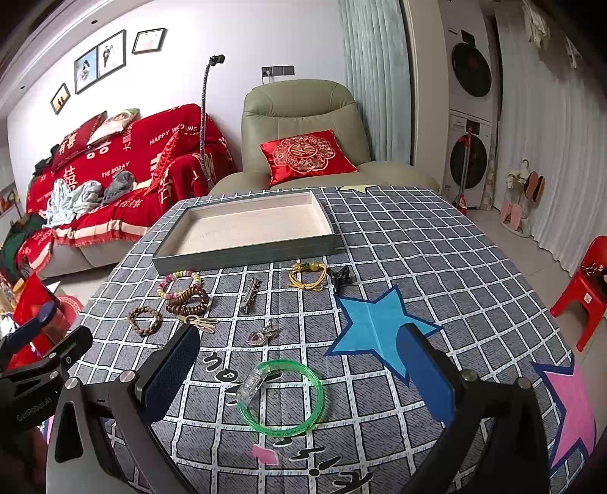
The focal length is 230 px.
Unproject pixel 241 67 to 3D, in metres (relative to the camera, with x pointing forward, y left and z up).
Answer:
(1.343, 0.438, 1.517)

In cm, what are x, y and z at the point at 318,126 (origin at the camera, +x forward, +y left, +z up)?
(123.2, -12.7, 79.3)

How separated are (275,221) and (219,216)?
14.1cm

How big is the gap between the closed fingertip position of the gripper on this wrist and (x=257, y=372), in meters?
0.096

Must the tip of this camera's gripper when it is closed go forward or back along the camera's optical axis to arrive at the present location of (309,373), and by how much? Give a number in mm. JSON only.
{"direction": "forward", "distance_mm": 59}

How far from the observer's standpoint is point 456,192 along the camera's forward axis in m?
1.611

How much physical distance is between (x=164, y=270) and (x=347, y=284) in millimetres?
283

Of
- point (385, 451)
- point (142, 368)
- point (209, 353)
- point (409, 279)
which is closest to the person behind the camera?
point (142, 368)

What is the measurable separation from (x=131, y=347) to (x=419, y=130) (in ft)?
4.919

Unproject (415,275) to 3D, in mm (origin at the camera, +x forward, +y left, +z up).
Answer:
(298, -165, -22)

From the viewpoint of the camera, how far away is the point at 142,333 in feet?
0.777

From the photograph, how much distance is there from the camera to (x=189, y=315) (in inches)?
10.26

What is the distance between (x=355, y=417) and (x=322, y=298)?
0.150 m

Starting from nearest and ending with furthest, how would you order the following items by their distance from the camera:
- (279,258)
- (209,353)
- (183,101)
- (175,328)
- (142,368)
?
(142,368), (209,353), (175,328), (279,258), (183,101)

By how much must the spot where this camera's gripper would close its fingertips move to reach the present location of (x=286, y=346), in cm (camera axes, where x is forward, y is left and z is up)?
(9.9, 1.2, -5.2)

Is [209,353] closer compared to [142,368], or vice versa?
[142,368]

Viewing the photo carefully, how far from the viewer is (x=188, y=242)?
0.414 m

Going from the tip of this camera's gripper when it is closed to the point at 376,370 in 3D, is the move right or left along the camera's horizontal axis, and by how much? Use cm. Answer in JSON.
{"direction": "right", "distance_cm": 7.5}

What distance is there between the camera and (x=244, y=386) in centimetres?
17.7

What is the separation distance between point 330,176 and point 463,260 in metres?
0.767

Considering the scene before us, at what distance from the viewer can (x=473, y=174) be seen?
1.526 meters

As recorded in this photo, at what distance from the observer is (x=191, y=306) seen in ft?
0.932

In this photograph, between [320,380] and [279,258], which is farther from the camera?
[279,258]

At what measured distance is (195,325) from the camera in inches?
9.91

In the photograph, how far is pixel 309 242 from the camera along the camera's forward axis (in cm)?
33.5

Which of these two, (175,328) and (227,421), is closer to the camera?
(227,421)

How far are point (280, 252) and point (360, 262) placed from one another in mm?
117
